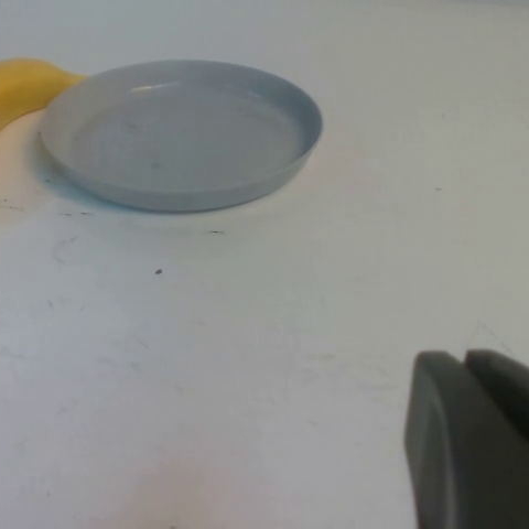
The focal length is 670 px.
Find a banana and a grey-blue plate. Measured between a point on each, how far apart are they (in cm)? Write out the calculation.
Banana: pixel (0, 90), depth ≈ 44.8 cm
Grey-blue plate: pixel (166, 135), depth ≈ 46.4 cm
Offset in the image plane ≈ 11.2 cm
Depth offset = 46.4 − 44.8 = 1.6 cm
Total distance = √(offset in the image plane² + depth offset²) = √(11.2² + 1.6²) = 11.3 cm
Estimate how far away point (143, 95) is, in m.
0.502
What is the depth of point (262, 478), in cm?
26.6
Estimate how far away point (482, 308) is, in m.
0.342
